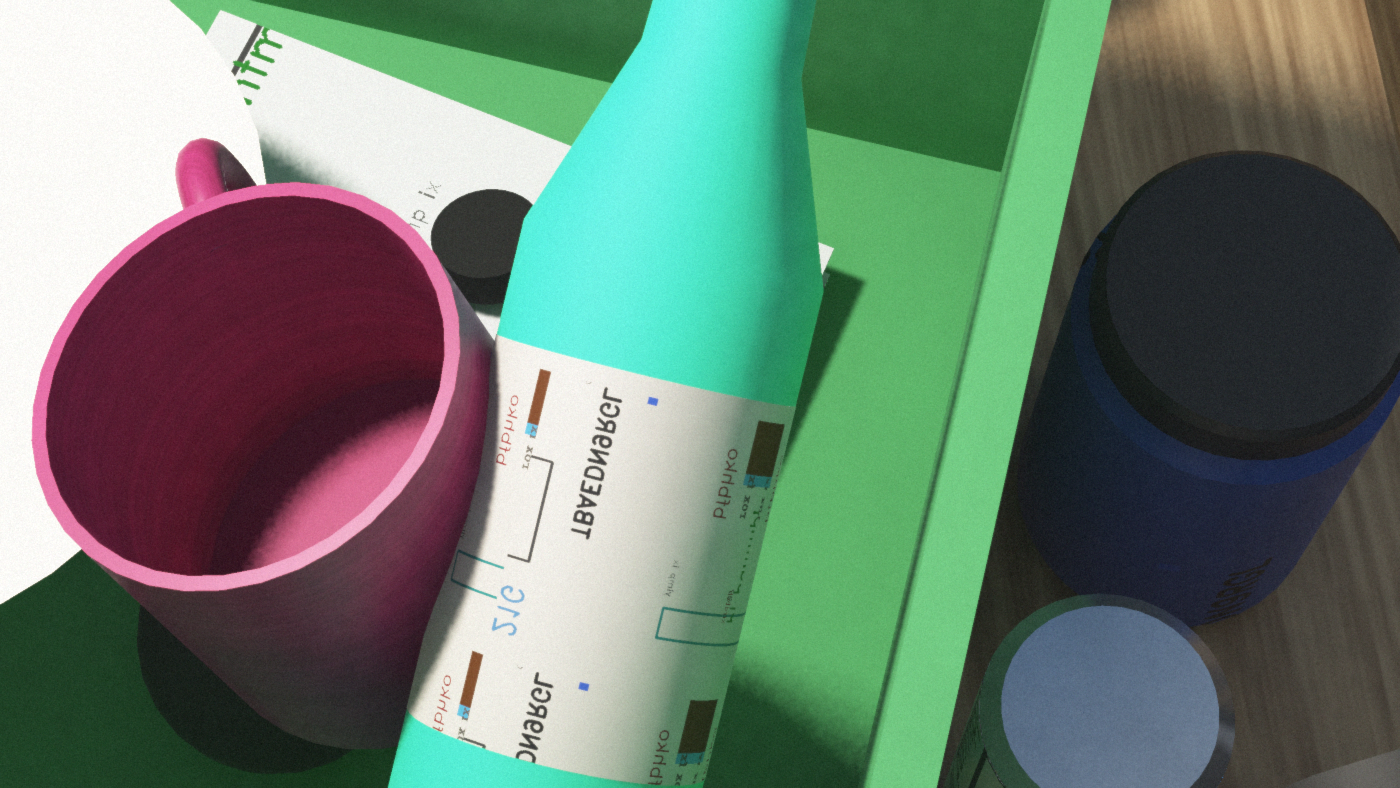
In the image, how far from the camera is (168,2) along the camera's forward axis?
27.21 inches

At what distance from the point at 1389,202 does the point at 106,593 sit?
35.8 centimetres

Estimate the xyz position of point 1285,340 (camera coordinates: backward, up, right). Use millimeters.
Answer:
(-646, 12, 128)

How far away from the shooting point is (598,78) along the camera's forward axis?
807 millimetres

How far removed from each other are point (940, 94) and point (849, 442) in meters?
0.094

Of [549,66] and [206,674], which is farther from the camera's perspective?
[549,66]

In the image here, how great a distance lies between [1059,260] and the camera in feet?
2.603

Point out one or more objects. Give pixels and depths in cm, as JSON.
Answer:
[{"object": "mug", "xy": [273, 439], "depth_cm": 64.7}]

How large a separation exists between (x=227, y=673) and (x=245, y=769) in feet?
0.388

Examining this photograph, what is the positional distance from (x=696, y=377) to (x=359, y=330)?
108mm

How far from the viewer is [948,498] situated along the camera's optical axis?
1.742 ft

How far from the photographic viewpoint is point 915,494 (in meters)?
0.763

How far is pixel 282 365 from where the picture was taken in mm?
631

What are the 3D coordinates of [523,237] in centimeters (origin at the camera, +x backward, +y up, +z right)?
(-56.6, 3.0, -3.4)

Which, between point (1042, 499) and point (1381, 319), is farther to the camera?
point (1042, 499)

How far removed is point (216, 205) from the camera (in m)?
0.582

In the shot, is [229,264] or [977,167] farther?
[977,167]

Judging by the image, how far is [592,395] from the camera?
1.793ft
